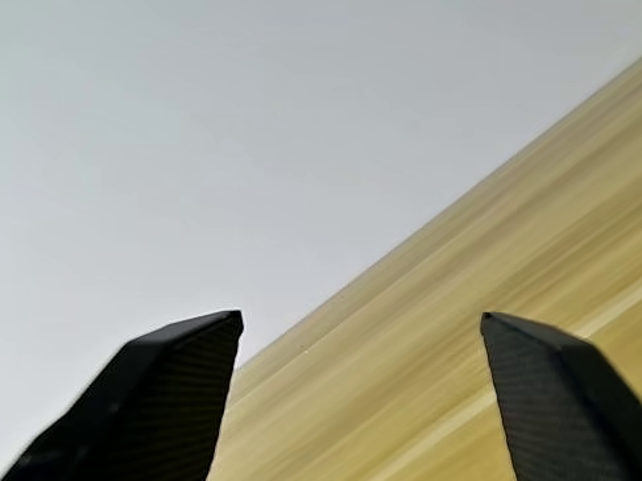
Prompt: Is the gap between the camera and the surface at (185,73) smaller than 900mm?
A. Yes
B. No
Response: A.

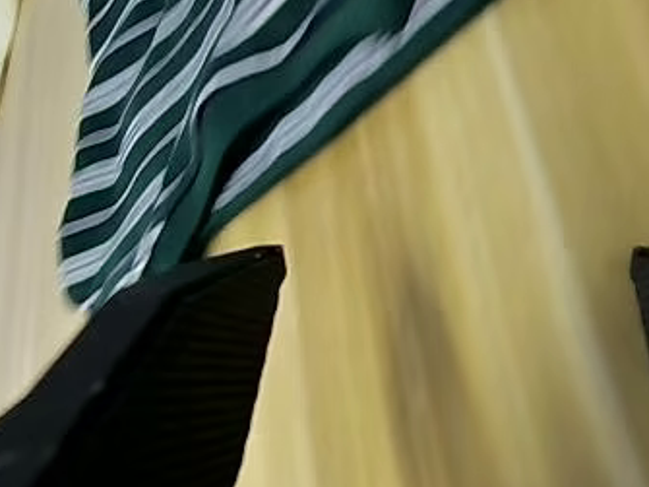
Prompt: Is the gap between the camera and the surface at (351,443) smaller than 90mm?
A. No
B. Yes
Response: A.

